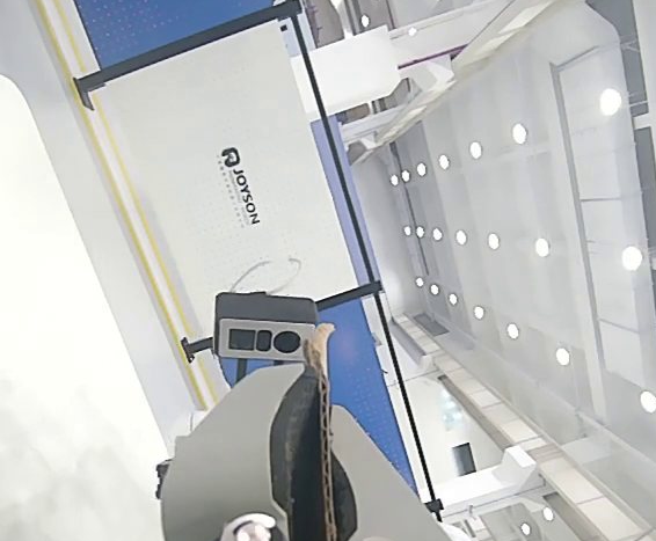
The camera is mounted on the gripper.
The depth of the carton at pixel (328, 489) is 10.6 centimeters.
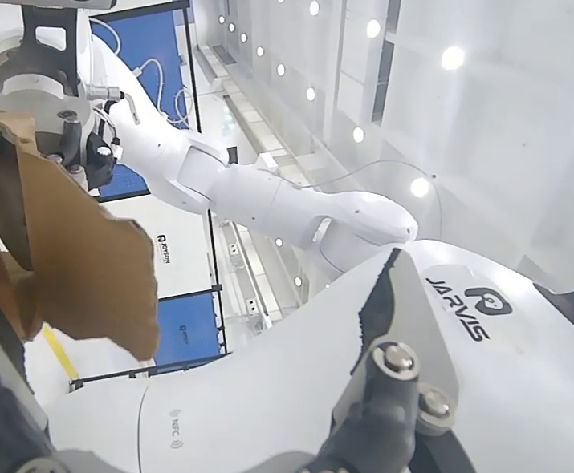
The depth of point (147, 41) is 261.4 centimeters.
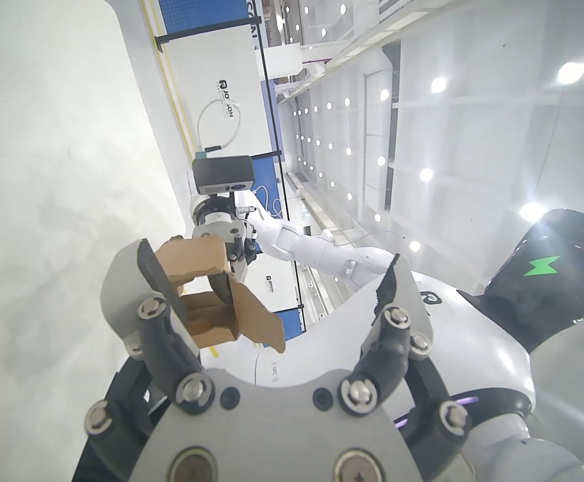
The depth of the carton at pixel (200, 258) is 21.4 centimeters.
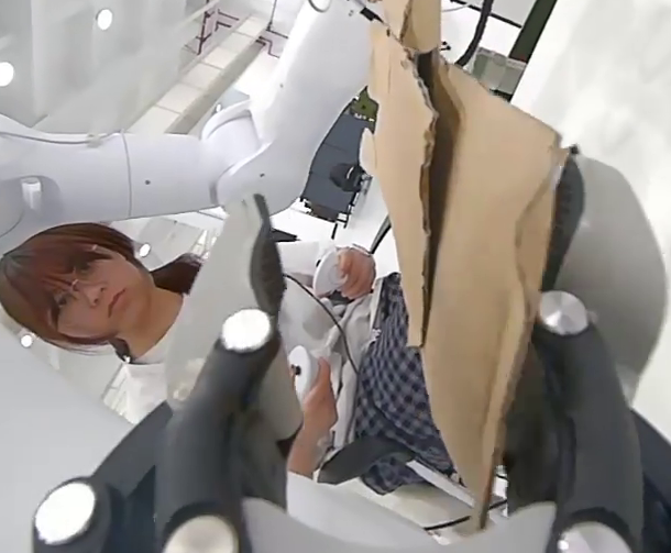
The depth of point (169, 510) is 7.1 centimeters.
